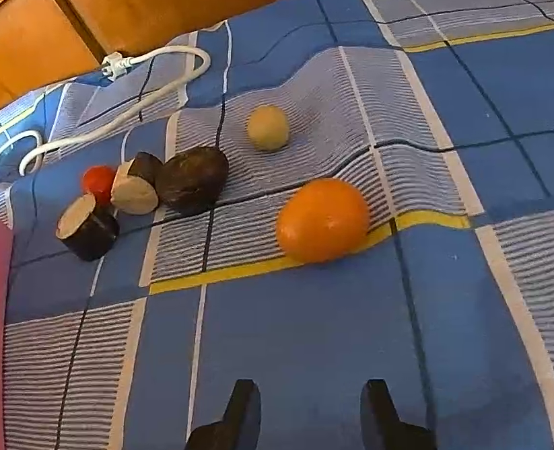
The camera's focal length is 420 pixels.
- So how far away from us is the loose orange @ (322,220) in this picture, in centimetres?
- 16.2 cm or so.
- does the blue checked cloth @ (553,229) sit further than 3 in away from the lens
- yep
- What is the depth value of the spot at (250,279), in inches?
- Its depth is about 7.2 in.
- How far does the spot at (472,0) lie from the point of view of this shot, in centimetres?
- 28.1 cm from the camera.
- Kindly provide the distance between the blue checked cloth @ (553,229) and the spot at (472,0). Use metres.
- 0.240 m
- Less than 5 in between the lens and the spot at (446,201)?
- nope
